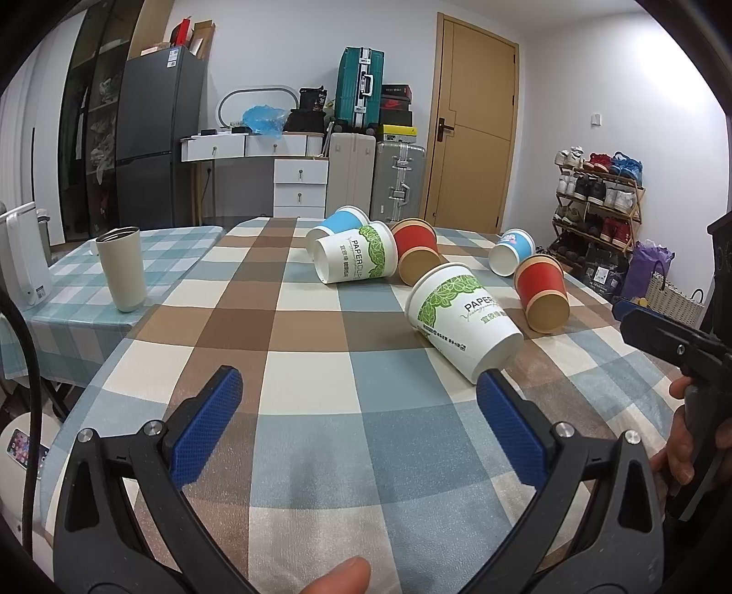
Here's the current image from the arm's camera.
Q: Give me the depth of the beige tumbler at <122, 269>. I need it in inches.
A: 14.6 inches.
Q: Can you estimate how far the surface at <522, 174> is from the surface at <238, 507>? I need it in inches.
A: 136.8 inches.
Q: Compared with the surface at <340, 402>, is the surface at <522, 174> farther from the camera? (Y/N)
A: Y.
